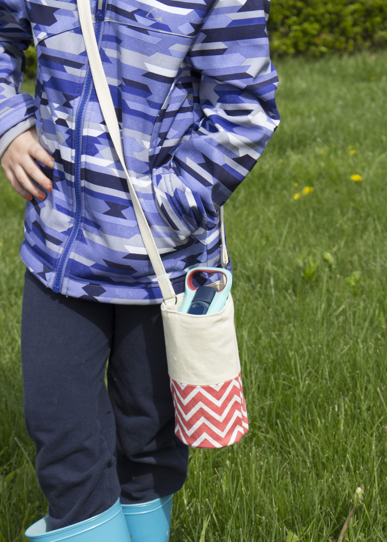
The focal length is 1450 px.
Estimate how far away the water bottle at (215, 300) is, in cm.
195.1
